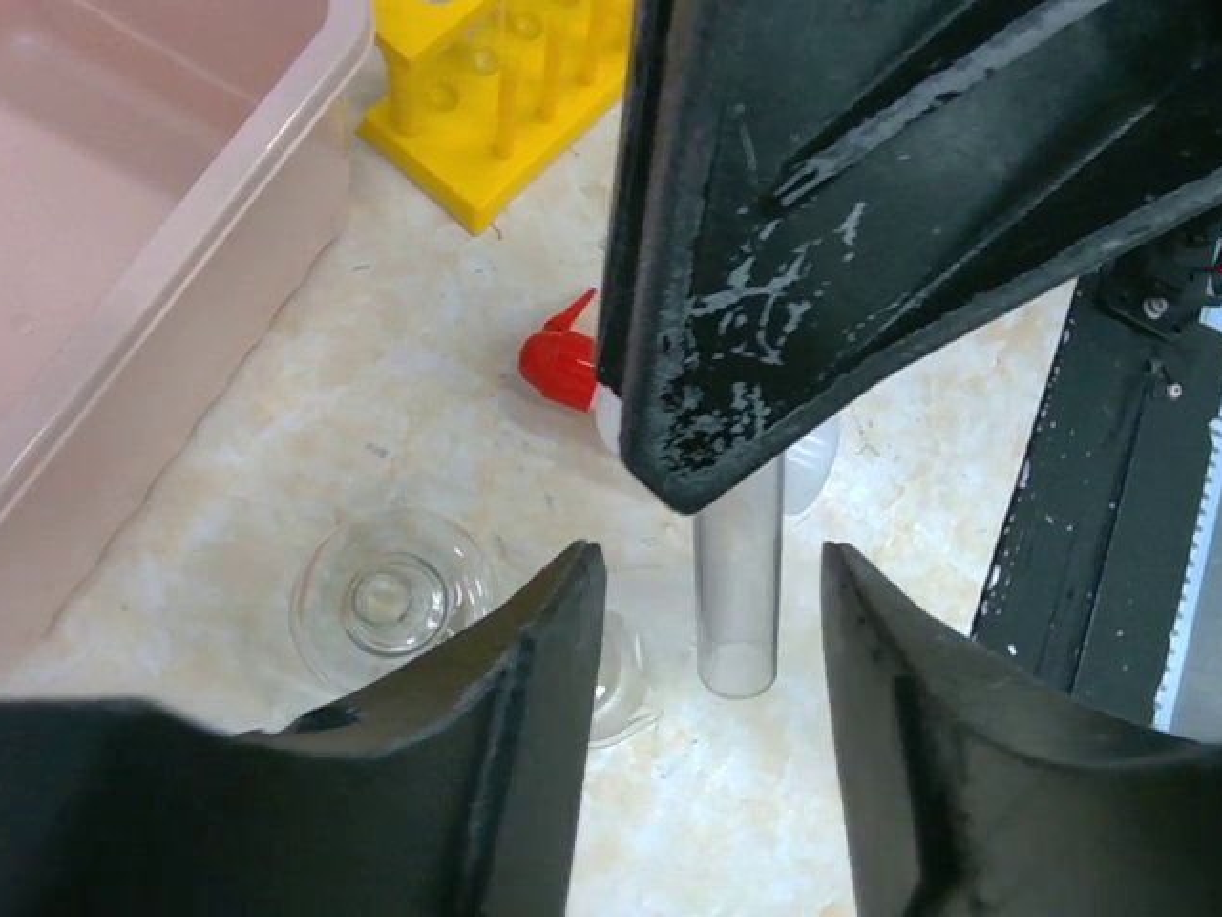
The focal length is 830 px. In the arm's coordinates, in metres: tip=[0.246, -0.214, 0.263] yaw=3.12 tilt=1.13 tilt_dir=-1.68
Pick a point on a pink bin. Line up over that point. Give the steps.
Pink bin: pixel (121, 138)
Going straight down, the gripper lands at: (609, 630)
Error right in the picture ≈ -0.236 m
Error up in the picture ≈ 0.218 m
Picture right, in the arm's axes = (cos(yaw), sin(yaw)) = (cos(3.12), sin(3.12)) = (-1.000, 0.022)
Picture up, in the arm's axes = (-sin(yaw), cos(yaw)) = (-0.022, -1.000)
Move = error right * picture right + error up * picture up = -0.236 * (-1.000, 0.022) + 0.218 * (-0.022, -1.000) = (0.231, -0.223) m
New position = tip + move = (0.246, -0.214) + (0.231, -0.223) = (0.477, -0.437) m
Distance to move = sqrt(0.231^2 + (-0.223)^2) = 0.321 m
Already lined up (within 0.02 m)? 0.321 >= 0.02, so no
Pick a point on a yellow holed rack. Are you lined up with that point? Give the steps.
Yellow holed rack: pixel (508, 67)
Going straight down, the gripper lands at: (609, 630)
Error right in the picture ≈ -0.063 m
Error up in the picture ≈ 0.273 m
Picture right, in the arm's axes = (cos(yaw), sin(yaw)) = (cos(3.12), sin(3.12)) = (-1.000, 0.022)
Picture up, in the arm's axes = (-sin(yaw), cos(yaw)) = (-0.022, -1.000)
Move = error right * picture right + error up * picture up = -0.063 * (-1.000, 0.022) + 0.273 * (-0.022, -1.000) = (0.057, -0.274) m
New position = tip + move = (0.246, -0.214) + (0.057, -0.274) = (0.303, -0.488) m
Distance to move = sqrt(0.057^2 + (-0.274)^2) = 0.280 m
Lined up (within 0.02 m)? 0.280 >= 0.02, so no
